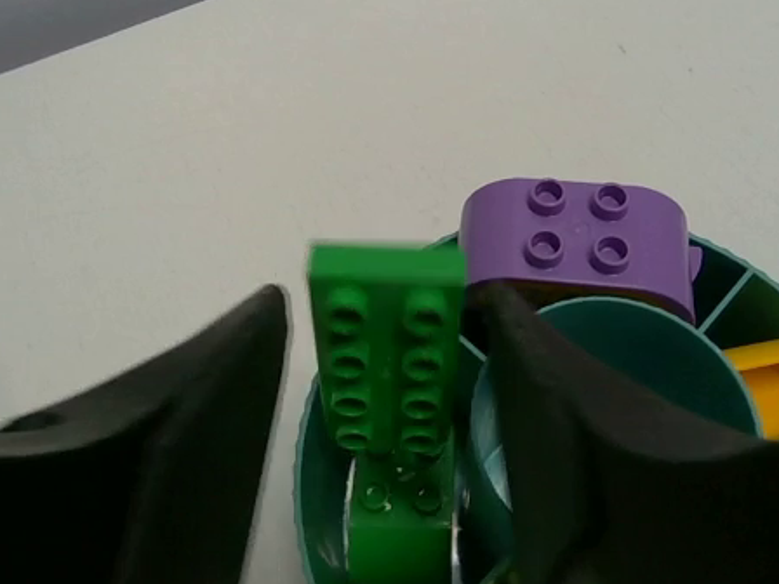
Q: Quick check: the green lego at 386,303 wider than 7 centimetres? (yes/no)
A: no
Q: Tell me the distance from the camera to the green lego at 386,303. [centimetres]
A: 13.1
